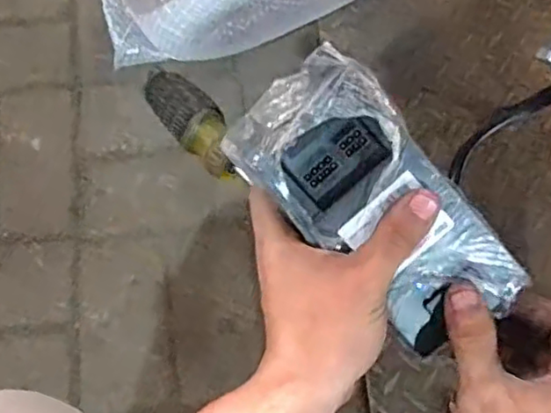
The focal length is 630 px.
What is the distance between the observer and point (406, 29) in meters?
0.88

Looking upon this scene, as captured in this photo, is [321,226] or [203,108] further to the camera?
[203,108]

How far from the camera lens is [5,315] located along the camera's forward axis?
2.413ft

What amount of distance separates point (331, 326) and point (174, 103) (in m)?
0.19

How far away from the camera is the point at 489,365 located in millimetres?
283

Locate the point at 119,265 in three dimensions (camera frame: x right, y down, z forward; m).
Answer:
(-0.189, 0.072, 0.768)

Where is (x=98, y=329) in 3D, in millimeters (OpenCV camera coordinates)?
(-205, 142, 736)

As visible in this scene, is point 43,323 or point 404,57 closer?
point 43,323

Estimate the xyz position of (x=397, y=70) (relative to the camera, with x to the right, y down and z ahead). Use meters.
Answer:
(0.165, -0.184, 0.857)

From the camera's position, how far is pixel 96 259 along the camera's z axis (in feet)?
2.52

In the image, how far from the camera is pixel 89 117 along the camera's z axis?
83.6cm

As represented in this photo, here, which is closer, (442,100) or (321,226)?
(321,226)

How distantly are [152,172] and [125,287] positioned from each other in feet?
0.51

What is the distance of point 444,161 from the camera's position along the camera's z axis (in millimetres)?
798

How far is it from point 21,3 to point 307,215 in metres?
0.77

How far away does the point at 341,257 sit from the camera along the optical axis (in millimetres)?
301

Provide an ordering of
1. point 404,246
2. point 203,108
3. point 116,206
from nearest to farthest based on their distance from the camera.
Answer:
point 404,246, point 203,108, point 116,206

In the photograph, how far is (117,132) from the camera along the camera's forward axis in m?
0.83

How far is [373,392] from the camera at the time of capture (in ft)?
2.27

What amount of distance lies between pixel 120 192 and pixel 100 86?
0.16 meters

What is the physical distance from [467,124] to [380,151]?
56.4cm

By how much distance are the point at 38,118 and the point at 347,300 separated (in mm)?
661

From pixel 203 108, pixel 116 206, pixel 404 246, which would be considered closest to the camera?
pixel 404 246
